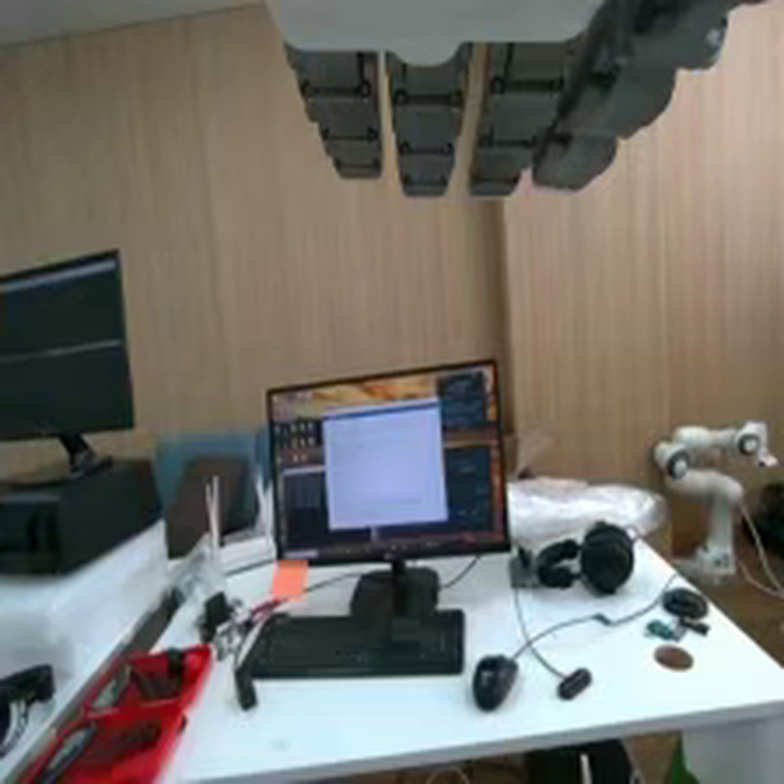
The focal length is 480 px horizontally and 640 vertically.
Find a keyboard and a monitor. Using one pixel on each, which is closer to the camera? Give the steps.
Keyboard: at (341, 645), depth ≈ 94.9 cm
Monitor: at (400, 467), depth ≈ 107.4 cm
Comparison: 94.9 < 107.4
Closer: keyboard
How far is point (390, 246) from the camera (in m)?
2.58
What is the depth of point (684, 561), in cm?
247.0
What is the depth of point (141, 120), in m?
2.56
